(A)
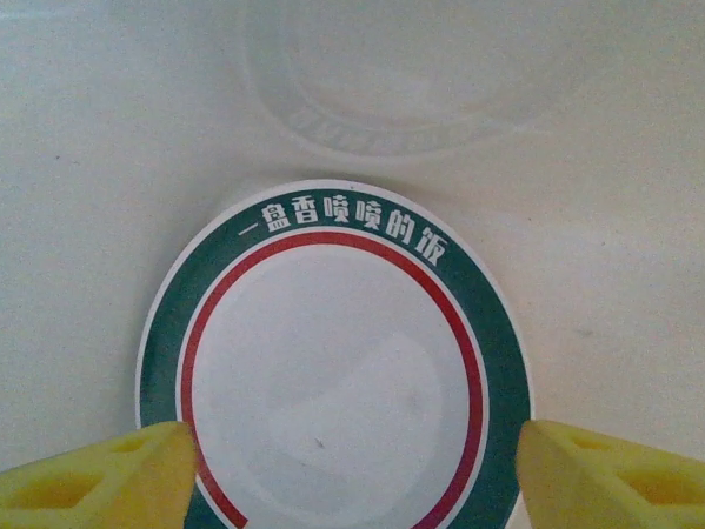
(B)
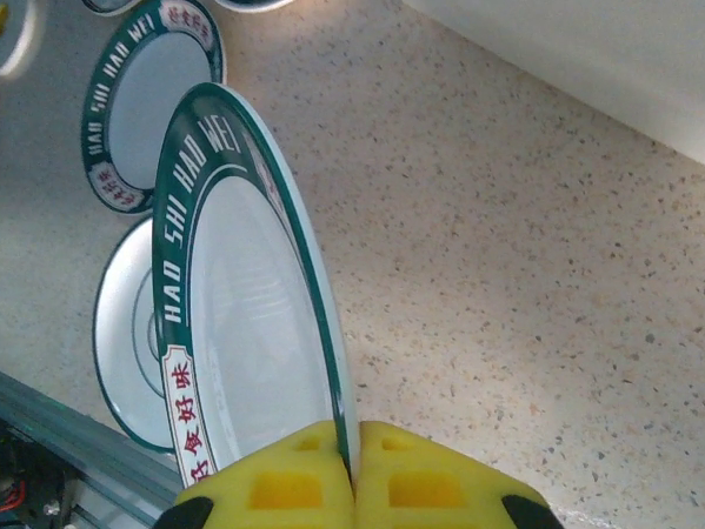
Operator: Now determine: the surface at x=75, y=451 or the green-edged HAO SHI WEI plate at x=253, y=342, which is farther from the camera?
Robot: The surface at x=75, y=451.
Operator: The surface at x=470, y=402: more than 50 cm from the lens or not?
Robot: No.
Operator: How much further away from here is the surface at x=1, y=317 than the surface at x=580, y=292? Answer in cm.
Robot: 28.6 cm.
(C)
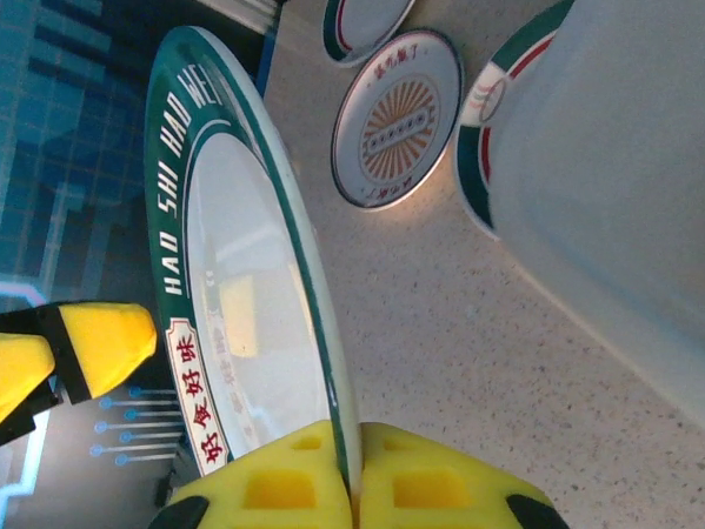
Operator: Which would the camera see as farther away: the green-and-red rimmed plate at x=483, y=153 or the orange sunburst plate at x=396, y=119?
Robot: The orange sunburst plate.
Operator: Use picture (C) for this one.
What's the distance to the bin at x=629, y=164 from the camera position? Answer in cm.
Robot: 16.8 cm.
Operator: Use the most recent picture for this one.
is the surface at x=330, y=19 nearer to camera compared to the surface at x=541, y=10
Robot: No.
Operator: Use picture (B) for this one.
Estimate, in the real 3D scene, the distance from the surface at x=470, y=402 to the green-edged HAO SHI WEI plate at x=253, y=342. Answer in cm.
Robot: 13.4 cm.
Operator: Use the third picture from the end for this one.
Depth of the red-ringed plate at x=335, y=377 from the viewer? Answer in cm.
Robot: 20.9 cm.
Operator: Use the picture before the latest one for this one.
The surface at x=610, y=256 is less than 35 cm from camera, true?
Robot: Yes.
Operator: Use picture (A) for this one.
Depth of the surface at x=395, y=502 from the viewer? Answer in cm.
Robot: 19.3 cm.
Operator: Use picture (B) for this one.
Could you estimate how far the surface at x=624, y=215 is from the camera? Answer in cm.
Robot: 21.2 cm.
